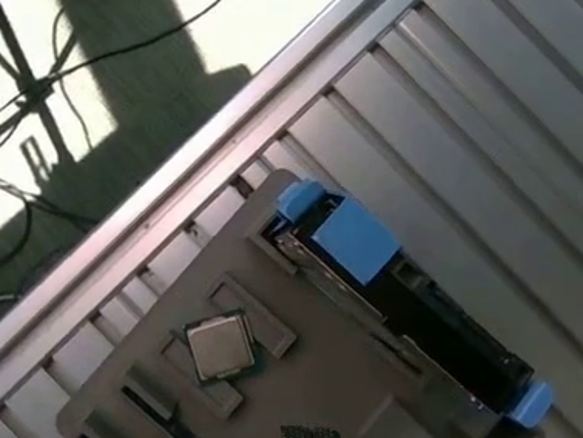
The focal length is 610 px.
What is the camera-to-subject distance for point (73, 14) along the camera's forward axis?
3.955ft

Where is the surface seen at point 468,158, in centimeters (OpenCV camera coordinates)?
(11.0, -3.8, 38.5)

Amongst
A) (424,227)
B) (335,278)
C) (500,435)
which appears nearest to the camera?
(335,278)

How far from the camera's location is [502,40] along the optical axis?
15.33 inches

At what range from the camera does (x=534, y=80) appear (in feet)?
1.28

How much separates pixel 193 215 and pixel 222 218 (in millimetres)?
18

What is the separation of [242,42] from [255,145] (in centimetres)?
91.1

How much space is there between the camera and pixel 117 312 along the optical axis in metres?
0.37

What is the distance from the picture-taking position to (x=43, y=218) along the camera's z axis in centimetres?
119.2

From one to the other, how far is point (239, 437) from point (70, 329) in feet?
0.40

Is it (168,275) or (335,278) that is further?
(168,275)

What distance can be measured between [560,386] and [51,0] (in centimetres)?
117.8

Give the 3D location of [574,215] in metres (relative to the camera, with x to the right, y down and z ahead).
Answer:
(0.177, -0.002, 0.388)

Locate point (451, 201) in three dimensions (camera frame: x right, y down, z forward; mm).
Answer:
(99, -11, 383)

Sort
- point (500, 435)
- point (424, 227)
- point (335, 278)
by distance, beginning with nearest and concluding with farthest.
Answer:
point (335, 278), point (500, 435), point (424, 227)

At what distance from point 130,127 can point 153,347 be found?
3.028ft

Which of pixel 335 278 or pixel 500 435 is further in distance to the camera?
pixel 500 435

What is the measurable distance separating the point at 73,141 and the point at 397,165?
967mm

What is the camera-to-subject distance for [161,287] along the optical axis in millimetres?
371

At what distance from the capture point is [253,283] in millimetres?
364

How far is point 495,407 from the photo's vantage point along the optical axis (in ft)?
0.73

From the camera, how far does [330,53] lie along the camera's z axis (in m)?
0.38

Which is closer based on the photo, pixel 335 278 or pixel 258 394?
pixel 335 278
